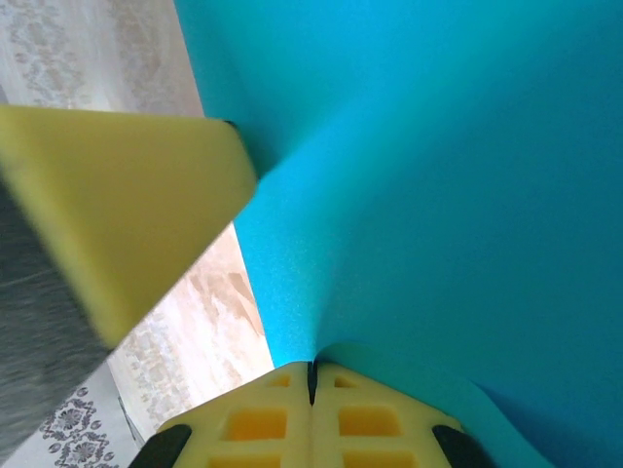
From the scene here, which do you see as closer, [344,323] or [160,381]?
[344,323]

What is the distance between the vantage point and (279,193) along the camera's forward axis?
3.34 inches

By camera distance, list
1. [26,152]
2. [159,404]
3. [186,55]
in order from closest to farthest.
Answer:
[26,152] < [186,55] < [159,404]

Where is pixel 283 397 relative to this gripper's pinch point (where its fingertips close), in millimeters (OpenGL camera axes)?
(-6, 5, 20)

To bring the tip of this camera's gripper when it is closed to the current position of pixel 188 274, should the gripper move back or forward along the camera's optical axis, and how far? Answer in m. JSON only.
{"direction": "forward", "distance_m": 0.057}

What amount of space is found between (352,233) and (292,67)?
3.2cm

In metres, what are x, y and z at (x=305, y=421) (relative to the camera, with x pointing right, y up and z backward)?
(-0.001, -0.031, -0.065)

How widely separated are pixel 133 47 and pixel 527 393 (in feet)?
0.451

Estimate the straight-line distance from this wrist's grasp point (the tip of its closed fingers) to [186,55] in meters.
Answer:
0.088

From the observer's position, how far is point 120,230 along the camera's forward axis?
0.173 feet

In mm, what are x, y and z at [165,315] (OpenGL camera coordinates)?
(-76, -40, -199)

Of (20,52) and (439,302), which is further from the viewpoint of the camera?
(20,52)

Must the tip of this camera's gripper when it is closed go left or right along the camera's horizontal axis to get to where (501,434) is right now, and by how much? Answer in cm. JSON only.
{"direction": "right", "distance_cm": 3.1}

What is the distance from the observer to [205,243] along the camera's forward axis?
0.212ft

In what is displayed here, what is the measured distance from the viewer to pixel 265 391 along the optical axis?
0.075 metres

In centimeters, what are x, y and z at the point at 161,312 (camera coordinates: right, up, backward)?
(-8.1, -4.0, -20.5)

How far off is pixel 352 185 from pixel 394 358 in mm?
34

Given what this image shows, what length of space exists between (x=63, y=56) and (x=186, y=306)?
14.3cm

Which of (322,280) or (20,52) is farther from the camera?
(20,52)

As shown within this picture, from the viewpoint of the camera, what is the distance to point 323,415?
0.219 ft

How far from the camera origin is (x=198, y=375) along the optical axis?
188 millimetres

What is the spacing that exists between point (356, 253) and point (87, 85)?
16.8cm

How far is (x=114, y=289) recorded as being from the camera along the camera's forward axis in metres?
0.052

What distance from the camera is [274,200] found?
8.7cm

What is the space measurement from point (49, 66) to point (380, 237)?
251mm

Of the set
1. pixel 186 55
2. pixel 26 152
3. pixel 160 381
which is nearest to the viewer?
pixel 26 152

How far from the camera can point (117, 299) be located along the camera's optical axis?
0.052m
